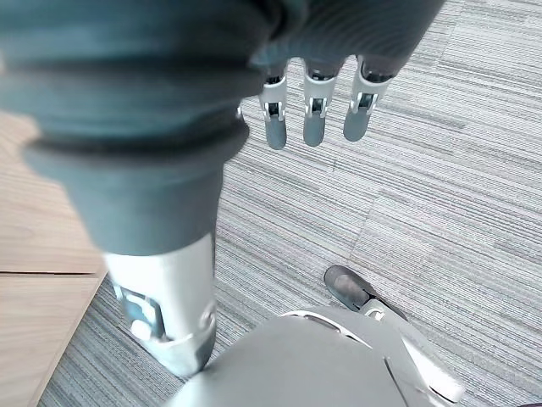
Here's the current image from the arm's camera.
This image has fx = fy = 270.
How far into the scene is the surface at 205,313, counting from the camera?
7.8 cm.
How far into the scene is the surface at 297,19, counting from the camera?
6.3 cm.
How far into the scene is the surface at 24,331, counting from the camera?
57.2 cm.
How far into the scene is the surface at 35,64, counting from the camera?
4.1 cm.
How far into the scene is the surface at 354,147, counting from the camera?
62.1 cm.
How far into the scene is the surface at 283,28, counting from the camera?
6.1 cm.
